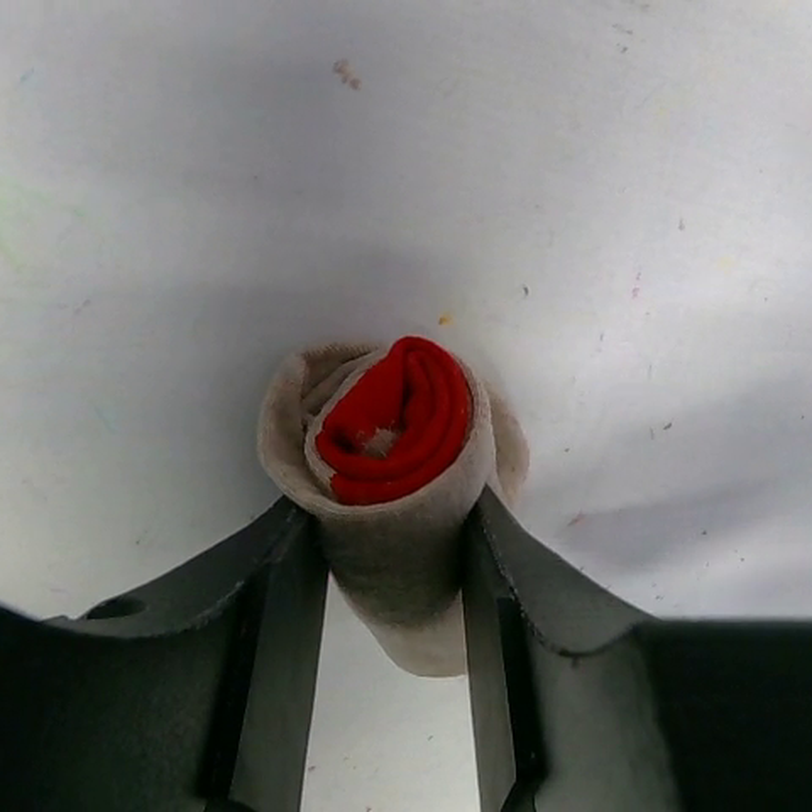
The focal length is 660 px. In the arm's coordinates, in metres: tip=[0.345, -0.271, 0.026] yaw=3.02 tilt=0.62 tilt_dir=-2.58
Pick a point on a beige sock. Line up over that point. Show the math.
Beige sock: pixel (389, 550)
Going straight down, the gripper lands at: (397, 488)
Offset right in the image ≈ -0.013 m
Offset up in the image ≈ 0.005 m (measured in the arm's xy plane; from this camera angle, the point appears below the landing spot)
Image right, in the arm's axes = (cos(yaw), sin(yaw)) = (cos(3.02), sin(3.02)) = (-0.993, 0.121)
Image up, in the arm's axes = (-sin(yaw), cos(yaw)) = (-0.121, -0.993)
Move = offset right · image right + offset up · image up = -0.013 · (-0.993, 0.121) + 0.005 · (-0.121, -0.993) = (0.012, -0.007) m
Target = tip + move = (0.345, -0.271) + (0.012, -0.007) = (0.357, -0.278) m
Distance to move = √(0.012² + (-0.007)²) = 0.014 m
Already lined up (within 0.02 m)? 0.014 < 0.02, so yes
